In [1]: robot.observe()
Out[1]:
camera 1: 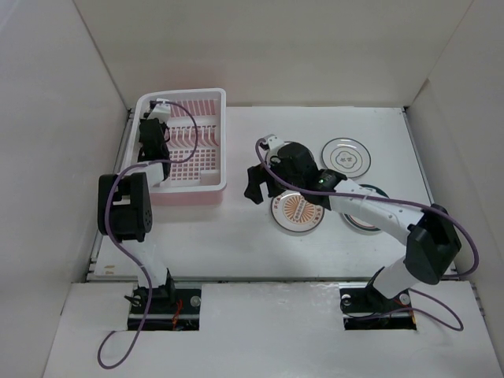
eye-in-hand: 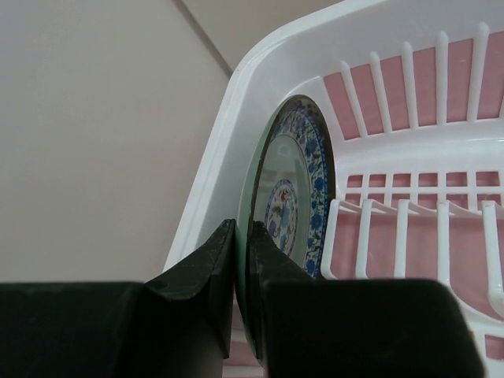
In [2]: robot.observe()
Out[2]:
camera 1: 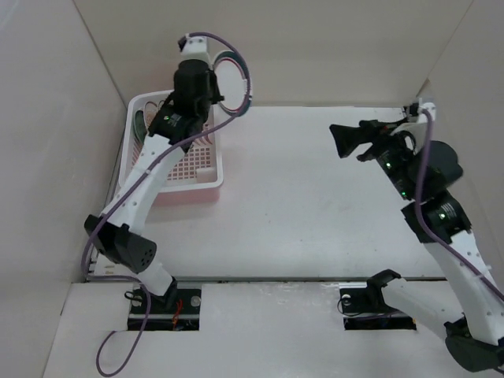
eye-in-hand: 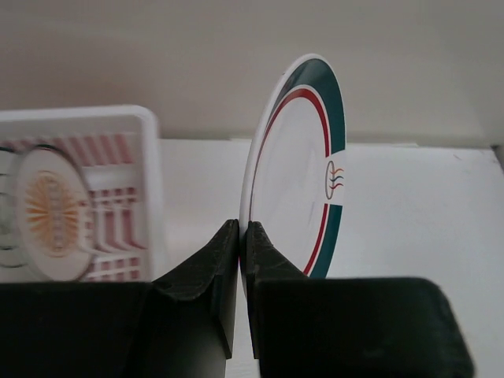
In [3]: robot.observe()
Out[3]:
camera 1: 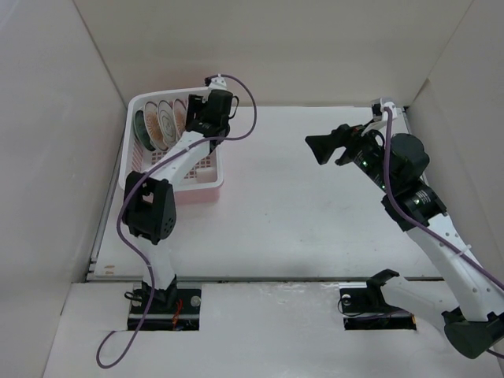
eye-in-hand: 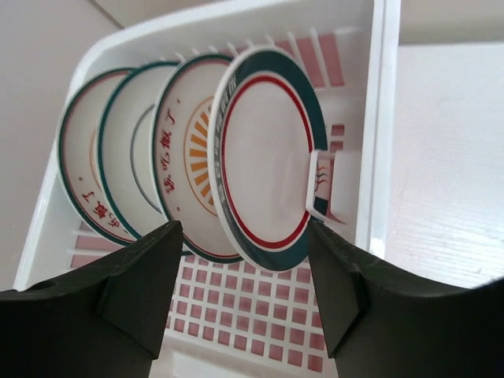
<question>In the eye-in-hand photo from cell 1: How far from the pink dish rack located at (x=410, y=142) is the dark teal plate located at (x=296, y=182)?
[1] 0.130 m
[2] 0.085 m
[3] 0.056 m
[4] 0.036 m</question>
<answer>1</answer>
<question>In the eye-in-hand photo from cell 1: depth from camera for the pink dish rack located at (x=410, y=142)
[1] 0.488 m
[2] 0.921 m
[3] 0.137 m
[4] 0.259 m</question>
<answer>4</answer>
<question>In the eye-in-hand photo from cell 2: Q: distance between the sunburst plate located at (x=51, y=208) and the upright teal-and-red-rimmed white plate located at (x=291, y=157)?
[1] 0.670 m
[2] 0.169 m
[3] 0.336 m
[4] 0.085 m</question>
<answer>3</answer>
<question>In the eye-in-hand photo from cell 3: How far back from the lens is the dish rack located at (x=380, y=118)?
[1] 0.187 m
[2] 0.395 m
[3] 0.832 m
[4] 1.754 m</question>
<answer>1</answer>
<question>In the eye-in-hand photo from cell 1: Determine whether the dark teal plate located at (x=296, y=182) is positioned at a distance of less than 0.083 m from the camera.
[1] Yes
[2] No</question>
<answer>2</answer>
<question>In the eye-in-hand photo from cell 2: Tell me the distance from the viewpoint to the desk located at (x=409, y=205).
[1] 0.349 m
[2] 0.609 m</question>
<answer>2</answer>
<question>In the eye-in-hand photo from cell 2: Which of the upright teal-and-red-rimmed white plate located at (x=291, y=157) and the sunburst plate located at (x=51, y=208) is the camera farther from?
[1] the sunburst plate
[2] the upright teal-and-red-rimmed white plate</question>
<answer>1</answer>
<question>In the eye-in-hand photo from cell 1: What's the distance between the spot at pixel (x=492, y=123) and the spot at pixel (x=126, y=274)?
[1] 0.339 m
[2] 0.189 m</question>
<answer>1</answer>
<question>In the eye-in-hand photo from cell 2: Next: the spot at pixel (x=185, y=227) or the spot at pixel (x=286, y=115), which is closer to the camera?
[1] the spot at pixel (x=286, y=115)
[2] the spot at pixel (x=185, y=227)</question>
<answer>1</answer>
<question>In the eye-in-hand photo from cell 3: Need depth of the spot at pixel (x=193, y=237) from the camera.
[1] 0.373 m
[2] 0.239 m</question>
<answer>2</answer>
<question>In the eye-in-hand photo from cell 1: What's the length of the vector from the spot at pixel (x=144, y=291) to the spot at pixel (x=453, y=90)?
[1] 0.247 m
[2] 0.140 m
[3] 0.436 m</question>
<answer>1</answer>
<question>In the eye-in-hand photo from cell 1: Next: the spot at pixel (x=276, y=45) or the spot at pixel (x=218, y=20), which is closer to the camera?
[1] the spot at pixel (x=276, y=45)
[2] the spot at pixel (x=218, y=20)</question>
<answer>1</answer>
